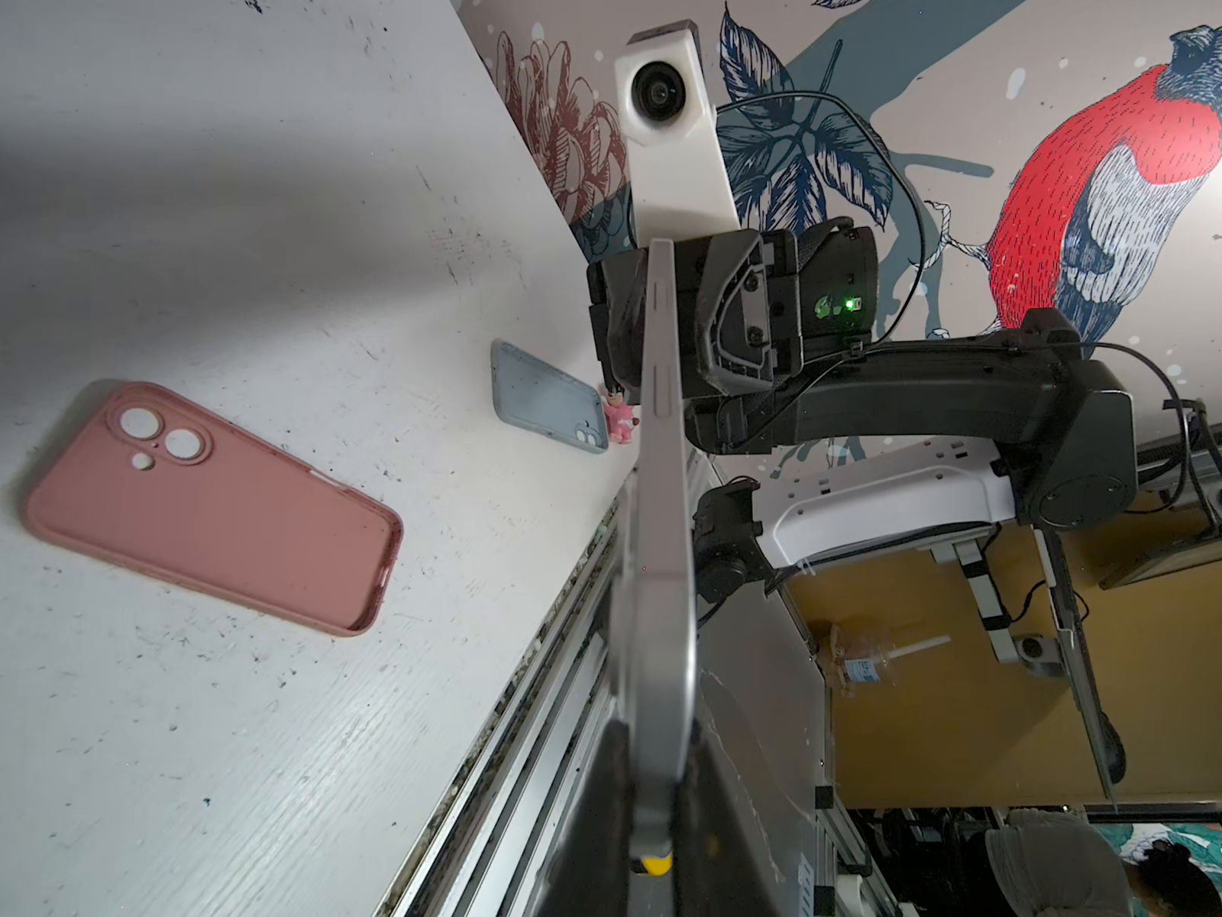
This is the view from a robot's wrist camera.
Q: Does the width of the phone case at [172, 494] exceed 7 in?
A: no
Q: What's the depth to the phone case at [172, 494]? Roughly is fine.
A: Its depth is about 24 cm.
